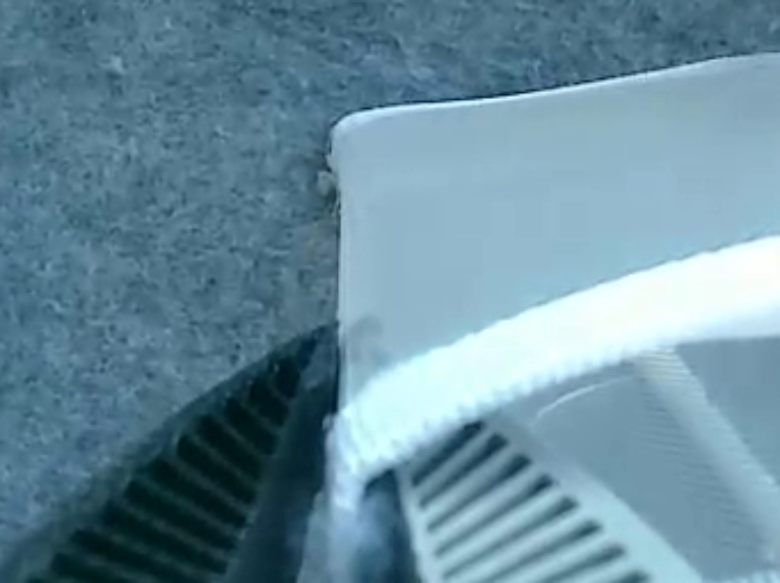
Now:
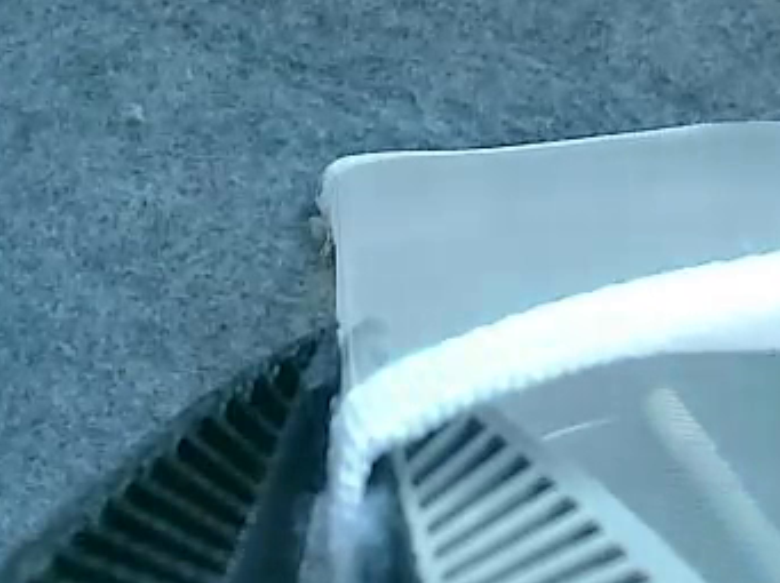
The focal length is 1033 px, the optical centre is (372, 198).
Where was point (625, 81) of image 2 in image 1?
[614, 20]
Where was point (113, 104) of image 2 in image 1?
[91, 56]
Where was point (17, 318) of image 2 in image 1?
[6, 277]
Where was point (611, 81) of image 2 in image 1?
[599, 20]
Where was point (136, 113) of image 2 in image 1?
[115, 65]
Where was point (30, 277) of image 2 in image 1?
[17, 236]
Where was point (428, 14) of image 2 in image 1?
out of view
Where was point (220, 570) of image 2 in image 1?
on the gripper
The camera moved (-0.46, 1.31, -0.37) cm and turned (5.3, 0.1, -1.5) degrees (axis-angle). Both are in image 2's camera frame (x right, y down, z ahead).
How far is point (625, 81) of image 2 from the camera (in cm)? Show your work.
Match in image 1: (614, 20)
Lens distortion: small
Corrected for the turn = (614, 20) rotated by (-5.3, -0.1, 1.5) degrees = (613, 123)
Shift in y = 123 − 81 = 42 px
Pixels from centre = 123 − 198 = -75 px
Depth = (focal length × move down − pixels from centre × move ahead) ÷ shift = (1033 × 1.31 − (-75) × (-0.37)) ÷ 42 = (1353.23 − 27.75) ÷ 42 = 1325.48 ÷ 42 = 31.6 cm
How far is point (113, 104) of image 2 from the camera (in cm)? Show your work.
Match in image 1: (91, 56)
Lens distortion: small
Corrected for the turn = (91, 56) rotated by (-5.3, -0.1, 1.5) degrees = (94, 145)
Shift in y = 145 − 104 = 41 px
Pixels from centre = 145 − 198 = -53 px
Depth = (focal length × move down − pixels from centre × move ahead) ÷ shift = (1033 × 1.31 − (-53) × (-0.37)) ÷ 41 = (1353.23 − 19.61) ÷ 41 = 1333.62 ÷ 41 = 32.5 cm
